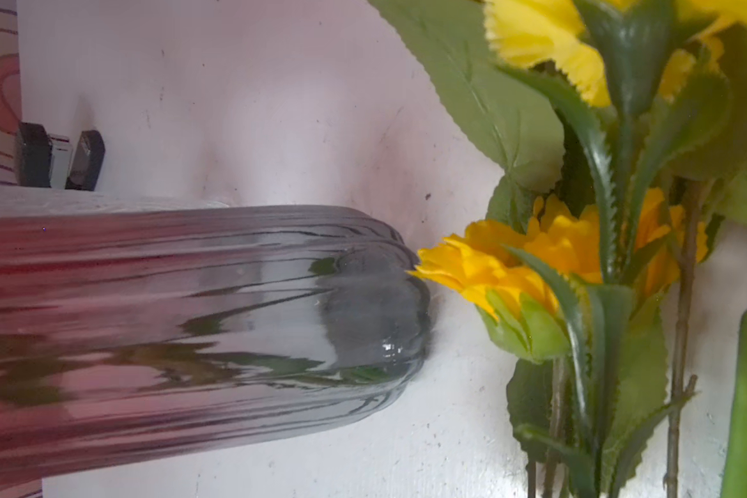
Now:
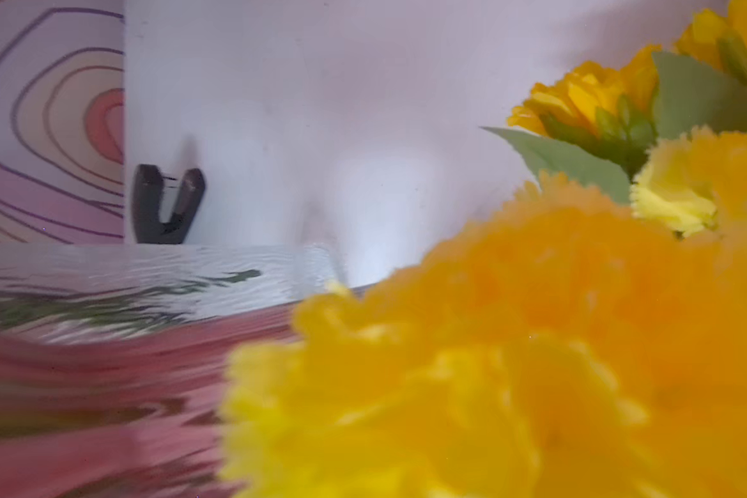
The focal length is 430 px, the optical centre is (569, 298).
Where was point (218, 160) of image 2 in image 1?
[115, 117]
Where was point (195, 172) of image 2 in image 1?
[92, 134]
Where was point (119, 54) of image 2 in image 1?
[11, 14]
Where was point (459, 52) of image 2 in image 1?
out of view
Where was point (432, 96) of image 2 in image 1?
[328, 9]
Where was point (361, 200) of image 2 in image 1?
[260, 142]
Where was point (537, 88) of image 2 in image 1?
out of view
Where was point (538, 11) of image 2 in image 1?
out of view
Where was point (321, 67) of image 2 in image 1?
out of view
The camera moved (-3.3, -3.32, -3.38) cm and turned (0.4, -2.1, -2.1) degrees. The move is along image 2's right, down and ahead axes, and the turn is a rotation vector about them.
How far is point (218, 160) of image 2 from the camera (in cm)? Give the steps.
Match in image 1: (115, 117)
Lens distortion: small, but non-square pixels can throw off triangulation
Estimated depth: about 43.7 cm
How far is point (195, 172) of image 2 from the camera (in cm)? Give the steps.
Match in image 1: (92, 134)
Lens distortion: small, but non-square pixels can throw off triangulation
Estimated depth: about 45.0 cm
